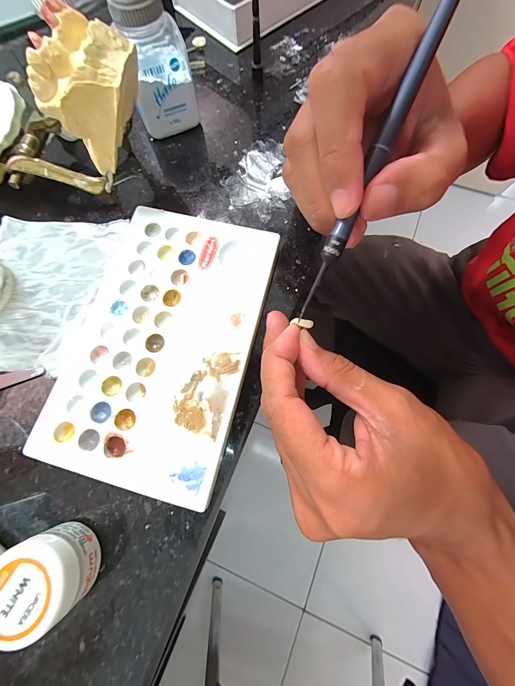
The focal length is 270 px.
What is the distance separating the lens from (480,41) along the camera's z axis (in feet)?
2.233

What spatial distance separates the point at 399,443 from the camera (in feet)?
0.374

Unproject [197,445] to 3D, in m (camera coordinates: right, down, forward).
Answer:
(-0.029, 0.050, 0.131)

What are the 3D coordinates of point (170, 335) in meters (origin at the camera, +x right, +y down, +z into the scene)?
(-0.048, -0.004, 0.148)

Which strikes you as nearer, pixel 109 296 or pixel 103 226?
pixel 109 296

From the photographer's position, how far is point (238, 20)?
213 millimetres

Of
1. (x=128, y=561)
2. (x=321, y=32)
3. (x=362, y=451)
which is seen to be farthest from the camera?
(x=321, y=32)

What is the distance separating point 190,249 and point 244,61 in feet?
0.632

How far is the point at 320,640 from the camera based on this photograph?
28.49 inches

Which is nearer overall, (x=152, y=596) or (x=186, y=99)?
(x=152, y=596)

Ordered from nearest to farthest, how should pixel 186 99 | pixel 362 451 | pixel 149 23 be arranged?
pixel 362 451 → pixel 149 23 → pixel 186 99

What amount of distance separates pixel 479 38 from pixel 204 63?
920 mm

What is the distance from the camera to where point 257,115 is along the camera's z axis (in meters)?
0.208

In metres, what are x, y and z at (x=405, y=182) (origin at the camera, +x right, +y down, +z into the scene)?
(0.059, -0.064, 0.107)

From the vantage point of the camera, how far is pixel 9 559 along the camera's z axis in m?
0.104

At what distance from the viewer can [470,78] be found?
256 mm

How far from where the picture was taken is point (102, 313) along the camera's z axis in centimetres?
15.3

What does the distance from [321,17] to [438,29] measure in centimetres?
25.4

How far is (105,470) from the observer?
0.128m

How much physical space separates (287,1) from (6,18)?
0.818 feet

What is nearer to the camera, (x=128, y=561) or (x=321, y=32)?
(x=128, y=561)

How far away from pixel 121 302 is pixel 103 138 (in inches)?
3.34

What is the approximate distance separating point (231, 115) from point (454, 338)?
36.8 centimetres
